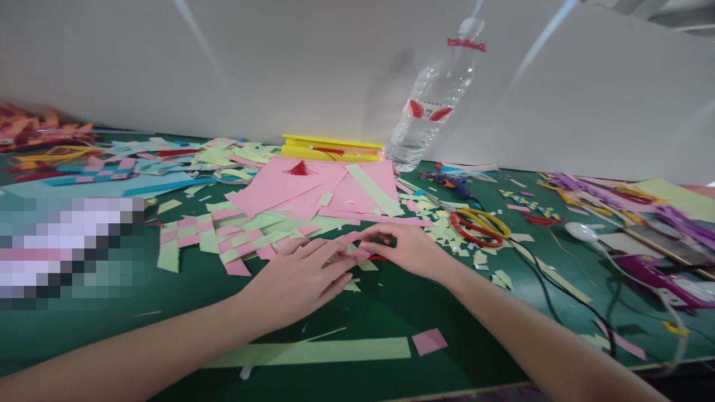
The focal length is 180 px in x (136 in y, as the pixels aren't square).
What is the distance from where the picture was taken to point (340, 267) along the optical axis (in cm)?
19.7

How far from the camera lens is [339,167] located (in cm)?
43.1

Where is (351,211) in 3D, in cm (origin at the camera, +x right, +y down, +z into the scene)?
(-0.7, 2.3, 32.8)

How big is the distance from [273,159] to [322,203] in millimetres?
216

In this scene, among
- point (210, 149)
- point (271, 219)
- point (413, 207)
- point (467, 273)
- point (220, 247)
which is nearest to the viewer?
point (467, 273)

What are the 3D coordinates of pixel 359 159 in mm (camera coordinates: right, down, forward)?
(10, -149, 468)

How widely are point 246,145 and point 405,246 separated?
48.5cm

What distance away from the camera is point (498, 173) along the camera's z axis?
0.553m

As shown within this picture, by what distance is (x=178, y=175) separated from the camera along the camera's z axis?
34.0 cm

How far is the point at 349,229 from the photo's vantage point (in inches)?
11.68

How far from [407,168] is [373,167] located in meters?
0.096

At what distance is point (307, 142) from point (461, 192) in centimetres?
41.3

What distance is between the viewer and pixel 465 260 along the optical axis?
0.282 m

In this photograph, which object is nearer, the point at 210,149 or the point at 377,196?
the point at 377,196

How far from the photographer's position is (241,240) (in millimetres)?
245

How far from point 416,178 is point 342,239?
30.8 centimetres

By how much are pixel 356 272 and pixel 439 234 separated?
175 mm

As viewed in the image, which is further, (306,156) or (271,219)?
(306,156)

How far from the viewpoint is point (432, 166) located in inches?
21.14

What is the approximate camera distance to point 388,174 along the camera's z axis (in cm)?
42.7

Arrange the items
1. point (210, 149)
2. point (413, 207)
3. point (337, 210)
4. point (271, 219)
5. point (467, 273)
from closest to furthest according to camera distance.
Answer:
point (467, 273), point (271, 219), point (337, 210), point (413, 207), point (210, 149)

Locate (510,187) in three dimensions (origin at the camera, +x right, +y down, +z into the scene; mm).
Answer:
(439, -51, 495)

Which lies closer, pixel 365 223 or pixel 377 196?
pixel 365 223
